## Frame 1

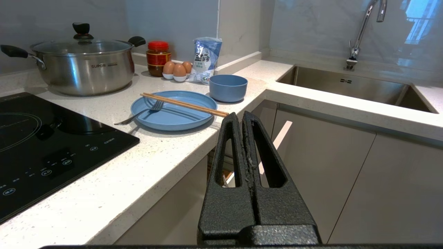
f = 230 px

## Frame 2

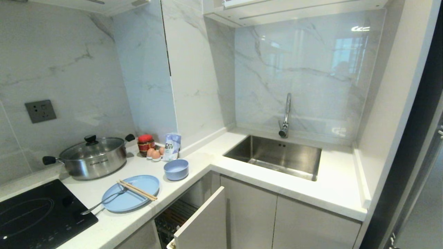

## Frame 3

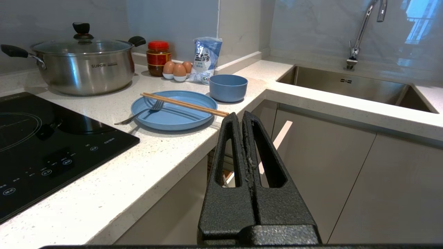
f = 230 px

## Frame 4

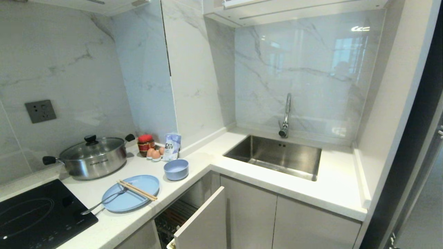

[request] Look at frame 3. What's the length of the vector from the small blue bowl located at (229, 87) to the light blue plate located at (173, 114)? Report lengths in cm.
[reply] The small blue bowl located at (229, 87) and the light blue plate located at (173, 114) are 17.0cm apart.
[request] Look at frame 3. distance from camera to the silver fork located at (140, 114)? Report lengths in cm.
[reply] The estimated depth of the silver fork located at (140, 114) from the camera is 49.9cm.
